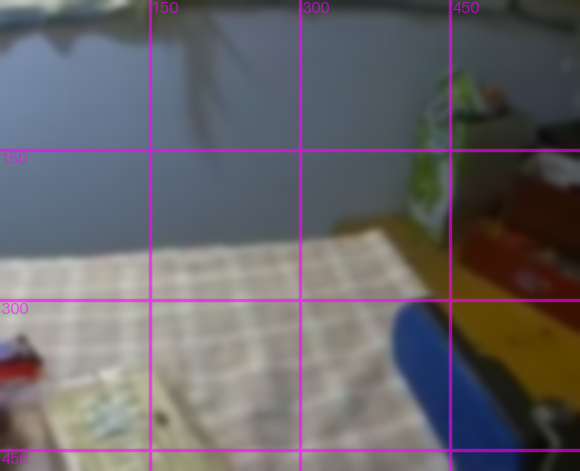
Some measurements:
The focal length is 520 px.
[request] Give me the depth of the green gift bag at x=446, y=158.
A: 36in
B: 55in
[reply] A
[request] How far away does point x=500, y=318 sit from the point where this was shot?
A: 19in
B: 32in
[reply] B
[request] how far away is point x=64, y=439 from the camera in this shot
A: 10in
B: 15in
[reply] A
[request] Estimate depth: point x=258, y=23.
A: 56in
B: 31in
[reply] B
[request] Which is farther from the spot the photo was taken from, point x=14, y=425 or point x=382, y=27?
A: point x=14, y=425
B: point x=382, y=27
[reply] B
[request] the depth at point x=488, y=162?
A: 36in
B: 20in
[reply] A
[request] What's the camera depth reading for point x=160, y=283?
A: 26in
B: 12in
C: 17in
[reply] C
